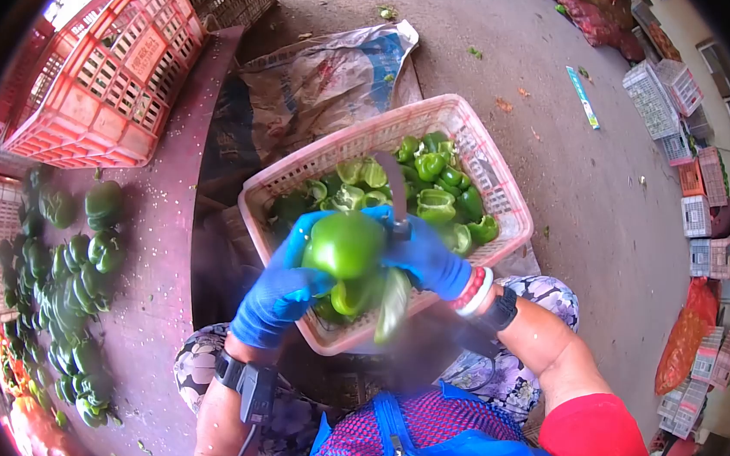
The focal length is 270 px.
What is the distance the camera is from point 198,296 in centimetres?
62.3

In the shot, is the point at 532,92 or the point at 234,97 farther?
the point at 532,92

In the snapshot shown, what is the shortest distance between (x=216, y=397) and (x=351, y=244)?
0.232m

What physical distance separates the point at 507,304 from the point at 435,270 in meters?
0.104

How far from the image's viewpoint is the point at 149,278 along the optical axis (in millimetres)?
351

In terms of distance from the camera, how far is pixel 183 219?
365mm

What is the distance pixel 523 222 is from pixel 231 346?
57.0cm

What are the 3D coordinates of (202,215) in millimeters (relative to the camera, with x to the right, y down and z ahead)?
(-421, -42, 601)

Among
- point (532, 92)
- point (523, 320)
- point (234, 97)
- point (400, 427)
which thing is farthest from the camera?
point (532, 92)

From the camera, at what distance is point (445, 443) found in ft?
0.572

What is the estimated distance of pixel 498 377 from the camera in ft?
1.049

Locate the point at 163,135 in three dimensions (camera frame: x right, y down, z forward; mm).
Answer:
(-382, -187, 378)

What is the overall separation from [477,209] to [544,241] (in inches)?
16.83

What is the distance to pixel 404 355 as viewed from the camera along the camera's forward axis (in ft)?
2.351

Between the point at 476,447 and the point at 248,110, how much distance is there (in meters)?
0.923

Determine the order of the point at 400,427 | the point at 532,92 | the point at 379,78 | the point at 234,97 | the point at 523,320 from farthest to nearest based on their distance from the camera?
the point at 532,92, the point at 379,78, the point at 234,97, the point at 523,320, the point at 400,427

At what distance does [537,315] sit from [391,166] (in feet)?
0.807

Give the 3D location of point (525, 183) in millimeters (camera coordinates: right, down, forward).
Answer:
(567, -170, 815)

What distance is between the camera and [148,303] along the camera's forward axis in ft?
1.130

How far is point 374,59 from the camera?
0.805 metres

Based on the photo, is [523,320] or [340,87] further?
[340,87]

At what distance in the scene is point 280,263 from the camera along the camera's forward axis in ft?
0.821
